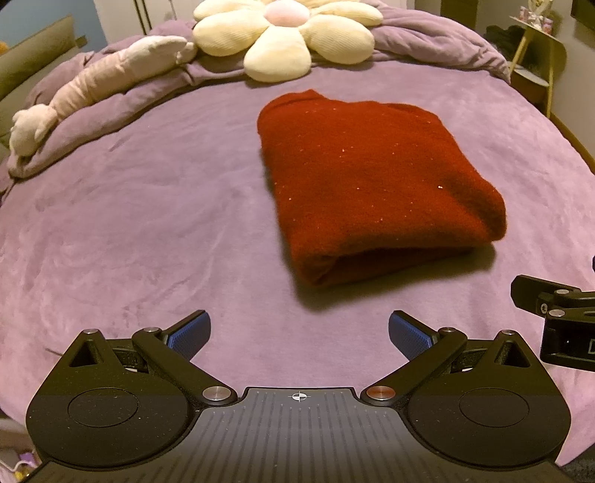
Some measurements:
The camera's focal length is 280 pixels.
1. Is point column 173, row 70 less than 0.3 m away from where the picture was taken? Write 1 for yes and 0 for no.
0
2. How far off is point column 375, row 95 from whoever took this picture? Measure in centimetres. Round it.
51 cm or so.
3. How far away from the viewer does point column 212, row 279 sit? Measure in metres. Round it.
The camera is 0.30 m from point column 212, row 279.
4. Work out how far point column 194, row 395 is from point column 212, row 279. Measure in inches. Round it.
I'd say 10 in.
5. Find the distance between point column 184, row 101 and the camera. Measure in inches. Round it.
Somewhere near 24 in.
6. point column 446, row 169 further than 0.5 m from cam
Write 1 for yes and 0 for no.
0
